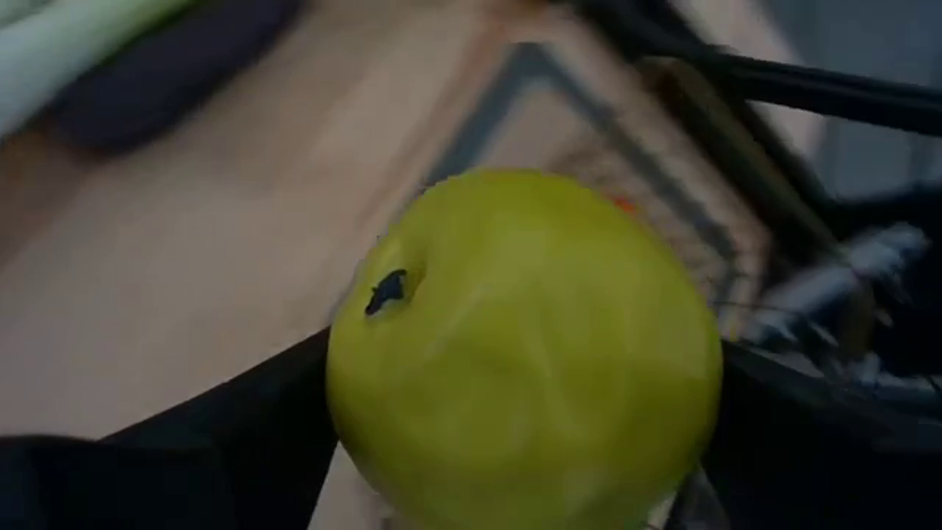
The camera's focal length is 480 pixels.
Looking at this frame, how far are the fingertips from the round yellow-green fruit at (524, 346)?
approx. 1.4 inches
